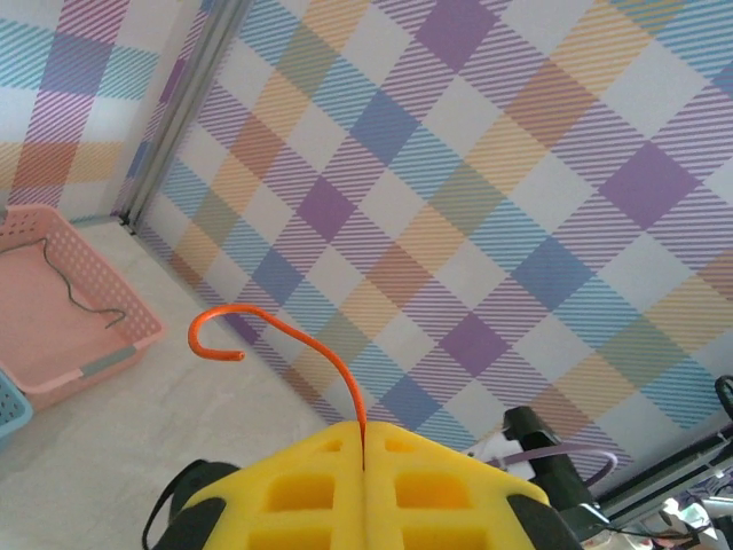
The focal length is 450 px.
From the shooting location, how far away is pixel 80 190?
0.81 meters

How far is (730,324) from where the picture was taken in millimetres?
620

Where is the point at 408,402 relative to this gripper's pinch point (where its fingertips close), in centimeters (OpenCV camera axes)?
(9.0, 20.2, 75.2)

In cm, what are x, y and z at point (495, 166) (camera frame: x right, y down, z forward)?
(20.5, -16.6, 67.9)

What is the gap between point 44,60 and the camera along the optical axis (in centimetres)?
58.9

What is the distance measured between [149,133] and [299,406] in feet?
1.92

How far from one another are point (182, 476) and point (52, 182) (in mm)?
650

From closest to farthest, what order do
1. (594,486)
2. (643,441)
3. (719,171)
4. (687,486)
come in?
1. (719,171)
2. (687,486)
3. (643,441)
4. (594,486)

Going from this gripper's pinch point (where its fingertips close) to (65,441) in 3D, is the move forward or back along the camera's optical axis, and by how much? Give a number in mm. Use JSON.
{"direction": "forward", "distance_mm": 465}

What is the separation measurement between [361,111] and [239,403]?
20.76 inches

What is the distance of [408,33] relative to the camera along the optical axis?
2.206 ft

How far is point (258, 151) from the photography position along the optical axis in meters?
0.82

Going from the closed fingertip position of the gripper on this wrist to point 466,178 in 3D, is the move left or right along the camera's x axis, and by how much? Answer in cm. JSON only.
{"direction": "right", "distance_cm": 16.5}

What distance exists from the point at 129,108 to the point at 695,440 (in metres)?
1.05

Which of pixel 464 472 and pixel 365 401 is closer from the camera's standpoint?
pixel 464 472

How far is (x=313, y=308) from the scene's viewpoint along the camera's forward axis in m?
0.87

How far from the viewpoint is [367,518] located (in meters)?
0.06

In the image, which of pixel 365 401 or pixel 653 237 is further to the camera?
pixel 365 401

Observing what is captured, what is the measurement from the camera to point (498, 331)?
2.445 feet

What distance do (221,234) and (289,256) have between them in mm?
157

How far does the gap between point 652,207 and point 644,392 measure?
0.931 feet

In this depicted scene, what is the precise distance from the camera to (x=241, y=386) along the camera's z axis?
79.0 cm

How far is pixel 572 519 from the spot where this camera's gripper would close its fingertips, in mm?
349

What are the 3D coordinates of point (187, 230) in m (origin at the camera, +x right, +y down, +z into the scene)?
(-0.359, -0.095, 0.933)

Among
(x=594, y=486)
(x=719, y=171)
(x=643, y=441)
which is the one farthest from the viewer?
(x=594, y=486)

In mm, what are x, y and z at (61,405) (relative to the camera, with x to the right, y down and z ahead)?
(-393, 169, 585)

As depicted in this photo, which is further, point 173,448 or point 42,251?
point 42,251
